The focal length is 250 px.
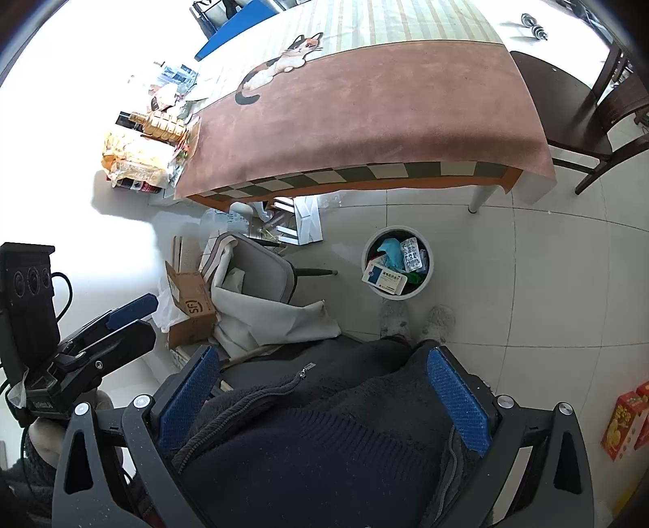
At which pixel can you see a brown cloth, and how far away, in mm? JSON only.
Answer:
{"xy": [365, 110], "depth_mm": 366}

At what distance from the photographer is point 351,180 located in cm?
55.8

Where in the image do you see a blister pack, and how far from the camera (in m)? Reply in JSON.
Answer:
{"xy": [412, 254], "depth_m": 0.790}

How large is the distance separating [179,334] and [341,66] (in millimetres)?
831

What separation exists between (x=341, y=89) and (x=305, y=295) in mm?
1039

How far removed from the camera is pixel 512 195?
80.6 cm

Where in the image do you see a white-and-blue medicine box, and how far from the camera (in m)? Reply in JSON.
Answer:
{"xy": [383, 278], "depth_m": 0.820}

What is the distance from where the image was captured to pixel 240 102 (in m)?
0.516

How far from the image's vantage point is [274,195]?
27.83 inches

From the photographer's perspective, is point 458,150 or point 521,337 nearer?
point 458,150

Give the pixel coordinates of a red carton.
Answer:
(625, 423)

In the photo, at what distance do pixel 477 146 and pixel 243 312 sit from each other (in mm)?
750

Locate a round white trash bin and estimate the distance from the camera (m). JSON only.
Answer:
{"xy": [406, 295], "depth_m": 0.802}

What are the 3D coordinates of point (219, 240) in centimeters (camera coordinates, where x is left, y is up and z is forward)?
(38.2, 12.6, 83.5)

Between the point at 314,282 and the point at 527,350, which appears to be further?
the point at 314,282

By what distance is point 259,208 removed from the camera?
1217 millimetres

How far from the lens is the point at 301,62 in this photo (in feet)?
1.398

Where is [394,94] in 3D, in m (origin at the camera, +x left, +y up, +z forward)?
(-0.123, 0.319, 0.339)

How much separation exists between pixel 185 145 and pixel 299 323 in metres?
0.741

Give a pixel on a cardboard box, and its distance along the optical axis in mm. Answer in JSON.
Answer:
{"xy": [191, 301], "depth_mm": 701}

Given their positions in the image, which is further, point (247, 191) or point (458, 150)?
point (247, 191)

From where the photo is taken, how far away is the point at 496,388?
2.749 feet

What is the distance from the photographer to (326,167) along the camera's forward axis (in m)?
0.440
